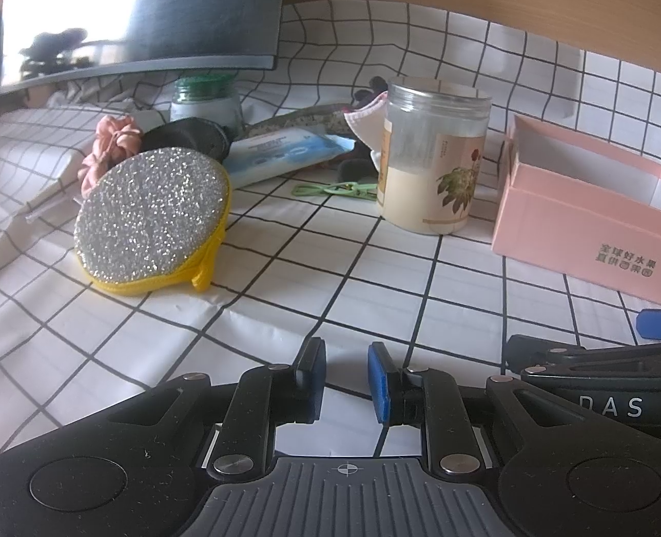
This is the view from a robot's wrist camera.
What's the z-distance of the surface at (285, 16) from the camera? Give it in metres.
0.410 metres
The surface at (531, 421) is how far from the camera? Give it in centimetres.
6.7 centimetres
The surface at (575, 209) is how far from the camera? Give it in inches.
7.9 inches
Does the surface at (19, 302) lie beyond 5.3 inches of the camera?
yes
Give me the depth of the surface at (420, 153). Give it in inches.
9.0 inches
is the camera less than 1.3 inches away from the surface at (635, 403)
no
